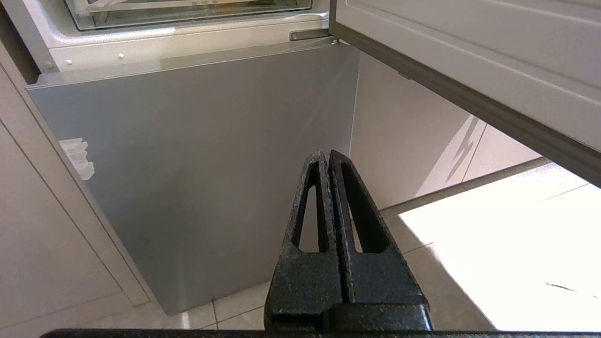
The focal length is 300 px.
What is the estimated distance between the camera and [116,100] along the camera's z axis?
0.525m

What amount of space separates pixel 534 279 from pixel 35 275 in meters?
1.664

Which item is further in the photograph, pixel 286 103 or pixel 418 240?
pixel 418 240

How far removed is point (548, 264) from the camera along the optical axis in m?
1.225

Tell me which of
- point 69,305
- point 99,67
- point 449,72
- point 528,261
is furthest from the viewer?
point 528,261

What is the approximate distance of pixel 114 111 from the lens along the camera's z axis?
1.752 feet

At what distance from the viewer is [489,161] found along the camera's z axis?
1422mm

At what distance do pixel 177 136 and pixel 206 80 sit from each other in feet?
0.432

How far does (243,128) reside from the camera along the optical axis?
657 millimetres

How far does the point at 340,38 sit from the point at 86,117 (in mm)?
489

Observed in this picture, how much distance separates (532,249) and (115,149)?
1.545m

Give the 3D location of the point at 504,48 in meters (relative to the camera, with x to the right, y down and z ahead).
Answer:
(0.211, -0.127, 0.313)

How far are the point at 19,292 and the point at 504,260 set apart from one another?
1631mm

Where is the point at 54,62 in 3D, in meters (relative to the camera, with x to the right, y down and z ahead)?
(-0.426, -0.184, 0.513)

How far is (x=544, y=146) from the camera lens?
30.7 centimetres

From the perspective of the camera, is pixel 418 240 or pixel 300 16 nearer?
pixel 300 16

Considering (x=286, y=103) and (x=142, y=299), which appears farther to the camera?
(x=142, y=299)

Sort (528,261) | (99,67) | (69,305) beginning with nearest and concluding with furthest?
(99,67) → (69,305) → (528,261)

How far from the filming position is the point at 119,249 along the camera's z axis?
838 millimetres

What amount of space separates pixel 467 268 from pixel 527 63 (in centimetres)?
110.1

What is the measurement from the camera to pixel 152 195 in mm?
669

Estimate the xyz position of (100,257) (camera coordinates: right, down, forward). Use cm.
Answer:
(-55.8, 24.3, 82.8)

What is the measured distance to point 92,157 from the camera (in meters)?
0.567
